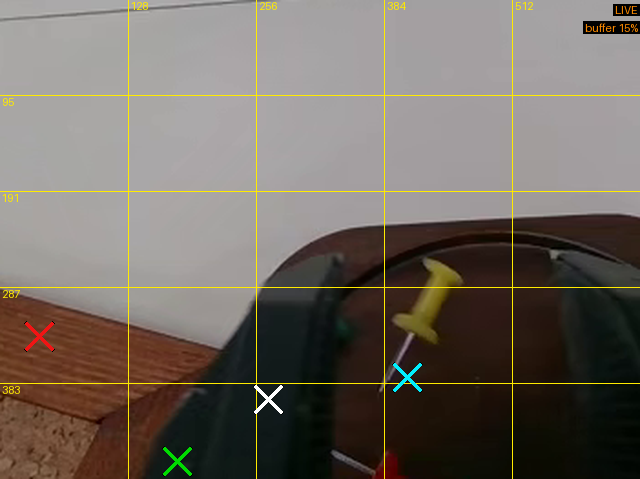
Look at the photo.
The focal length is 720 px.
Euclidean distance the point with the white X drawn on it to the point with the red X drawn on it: 121 mm
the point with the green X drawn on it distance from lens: 64 mm
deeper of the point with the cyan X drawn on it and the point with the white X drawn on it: the point with the cyan X drawn on it
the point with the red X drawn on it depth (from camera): 171 mm
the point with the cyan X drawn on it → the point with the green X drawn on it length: 96 mm
